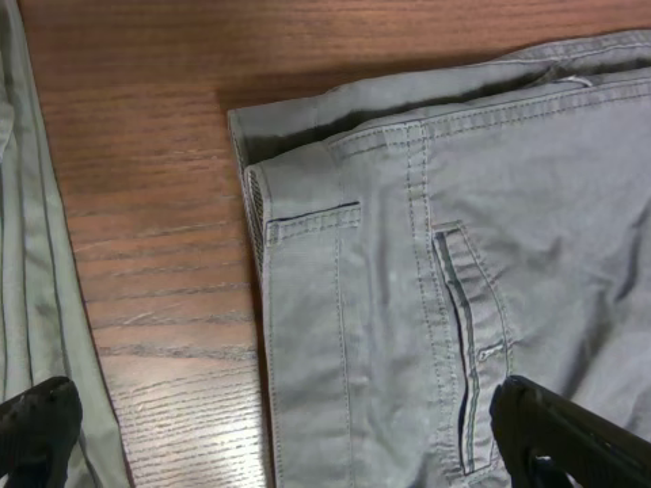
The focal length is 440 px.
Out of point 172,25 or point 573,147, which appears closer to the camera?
point 172,25

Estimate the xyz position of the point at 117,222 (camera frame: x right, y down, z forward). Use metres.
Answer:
(-0.098, -0.010, 0.199)

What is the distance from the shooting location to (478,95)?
0.231m

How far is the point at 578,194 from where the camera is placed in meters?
0.255

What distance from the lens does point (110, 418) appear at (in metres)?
0.202

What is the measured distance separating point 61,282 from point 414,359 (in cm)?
17.0

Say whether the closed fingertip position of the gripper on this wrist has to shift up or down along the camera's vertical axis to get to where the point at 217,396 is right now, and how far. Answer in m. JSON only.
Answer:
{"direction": "down", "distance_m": 0.044}

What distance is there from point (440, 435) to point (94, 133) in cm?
22.6

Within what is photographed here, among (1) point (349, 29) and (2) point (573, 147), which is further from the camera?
(2) point (573, 147)

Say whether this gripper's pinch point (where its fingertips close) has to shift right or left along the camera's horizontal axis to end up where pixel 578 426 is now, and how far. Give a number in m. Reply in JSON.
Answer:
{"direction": "right", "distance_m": 0.050}

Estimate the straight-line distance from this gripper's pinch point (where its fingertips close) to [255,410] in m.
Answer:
0.144

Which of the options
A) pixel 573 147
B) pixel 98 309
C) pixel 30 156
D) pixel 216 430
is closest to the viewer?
pixel 30 156

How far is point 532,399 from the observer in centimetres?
8.6

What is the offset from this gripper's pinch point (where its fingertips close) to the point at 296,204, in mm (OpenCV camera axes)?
(-4, -51, 94)

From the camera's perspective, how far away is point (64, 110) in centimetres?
18.8

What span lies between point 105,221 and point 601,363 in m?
0.280

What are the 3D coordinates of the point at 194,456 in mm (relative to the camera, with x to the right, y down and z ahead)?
(-67, 108, 218)

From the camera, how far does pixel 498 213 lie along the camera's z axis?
0.777 feet

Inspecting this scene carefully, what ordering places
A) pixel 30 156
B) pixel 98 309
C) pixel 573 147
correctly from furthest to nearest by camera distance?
pixel 573 147, pixel 98 309, pixel 30 156

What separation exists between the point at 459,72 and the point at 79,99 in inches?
7.25

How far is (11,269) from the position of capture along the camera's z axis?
0.168 m

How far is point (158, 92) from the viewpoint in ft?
0.657

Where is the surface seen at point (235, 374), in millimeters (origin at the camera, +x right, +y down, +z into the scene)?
(-46, 67, 221)

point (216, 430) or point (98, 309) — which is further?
point (216, 430)

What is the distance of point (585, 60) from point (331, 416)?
244 mm

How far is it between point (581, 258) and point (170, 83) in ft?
0.784

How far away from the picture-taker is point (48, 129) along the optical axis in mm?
187
